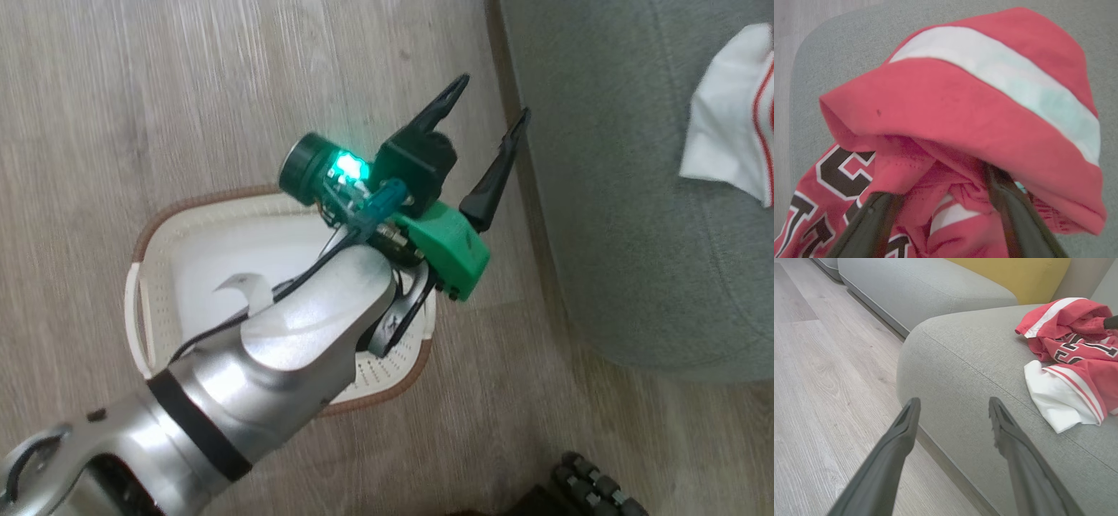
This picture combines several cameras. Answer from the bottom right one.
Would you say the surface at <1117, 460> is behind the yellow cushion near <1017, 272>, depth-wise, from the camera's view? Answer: No.
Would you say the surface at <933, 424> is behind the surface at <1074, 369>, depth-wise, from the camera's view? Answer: Yes.
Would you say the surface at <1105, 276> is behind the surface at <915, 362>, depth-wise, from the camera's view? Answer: Yes.
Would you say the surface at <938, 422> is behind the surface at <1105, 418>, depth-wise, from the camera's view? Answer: Yes.
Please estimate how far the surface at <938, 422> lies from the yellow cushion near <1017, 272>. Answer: It comes to 96.1 cm.
